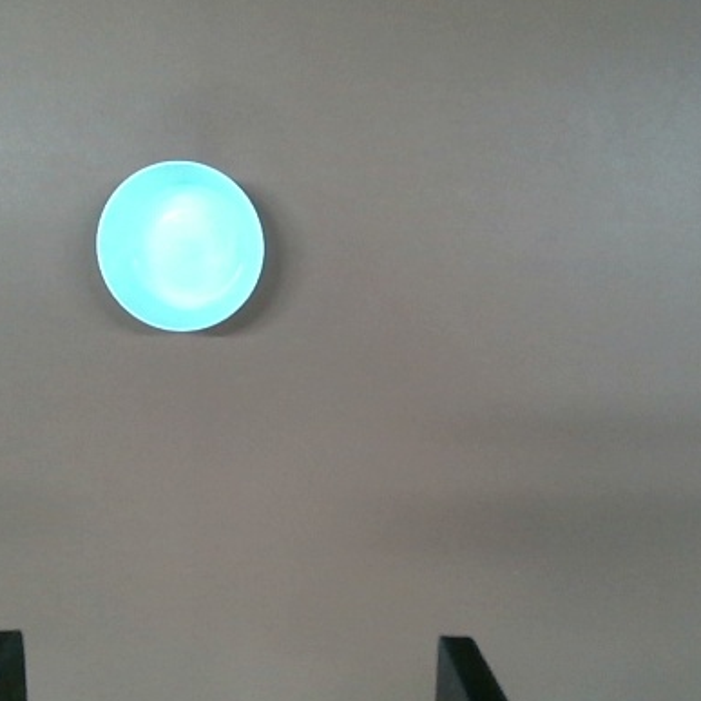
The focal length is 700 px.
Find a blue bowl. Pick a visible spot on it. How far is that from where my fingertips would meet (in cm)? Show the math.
Where the fingertips would meet: pixel (237, 651), depth ≈ 16.4 cm
Blue bowl: pixel (180, 230), depth ≈ 53.1 cm
Ahead = object depth − fingertip depth = 53.1 − 16.4 = 36.7 cm
Right of the fingertips ≈ -6.7 cm
Down from the fingertips ≈ -18.5 cm
Total distance = √(ahead² + right² + down²) = √(36.7² + (-6.7)² + (-18.5)²) = 41.6 cm
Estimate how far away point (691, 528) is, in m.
0.581
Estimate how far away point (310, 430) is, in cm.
56.9
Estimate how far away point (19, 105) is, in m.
0.521
